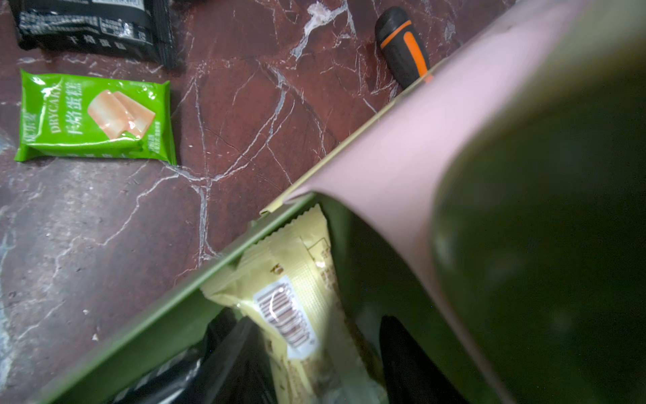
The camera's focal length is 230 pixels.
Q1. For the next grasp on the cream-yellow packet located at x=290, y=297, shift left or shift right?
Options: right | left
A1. left

